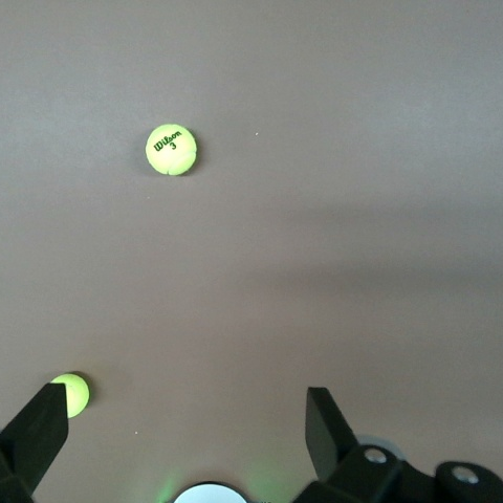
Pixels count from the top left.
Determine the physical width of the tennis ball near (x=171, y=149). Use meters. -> It's about 0.07 m across.
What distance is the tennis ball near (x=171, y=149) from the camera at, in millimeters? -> Looks like 531 mm.
